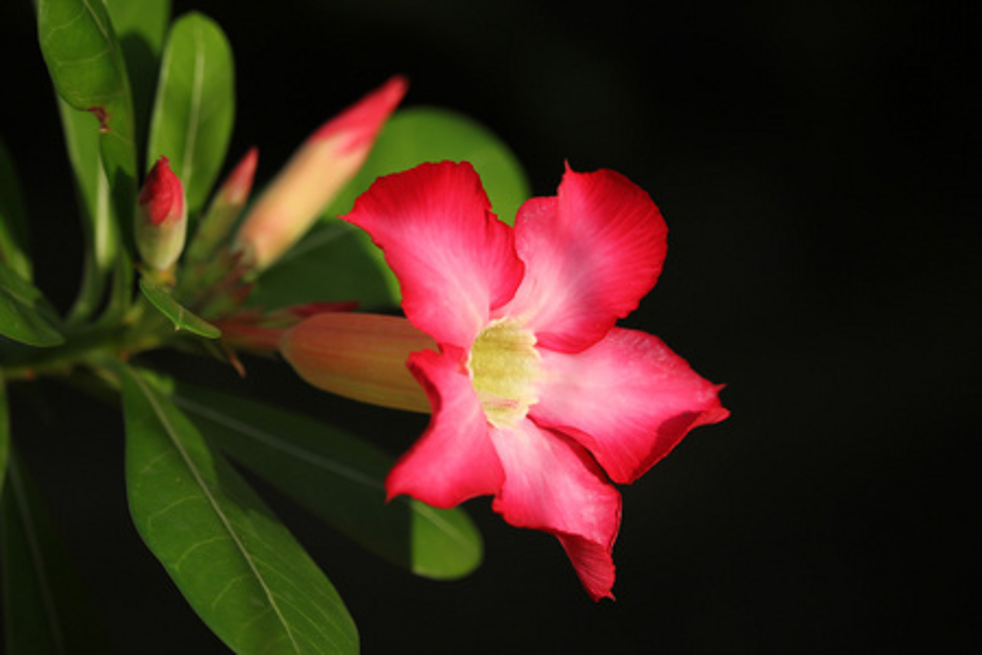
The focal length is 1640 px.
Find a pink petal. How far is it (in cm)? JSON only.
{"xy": [625, 400], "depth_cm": 20.6}
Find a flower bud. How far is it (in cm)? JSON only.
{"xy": [315, 175], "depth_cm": 24.1}
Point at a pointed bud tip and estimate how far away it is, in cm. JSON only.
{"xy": [160, 217], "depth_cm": 20.8}
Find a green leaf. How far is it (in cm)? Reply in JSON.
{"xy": [337, 483], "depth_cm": 25.5}
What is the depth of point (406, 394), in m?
0.20
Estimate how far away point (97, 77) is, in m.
0.20
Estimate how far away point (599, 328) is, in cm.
20.6
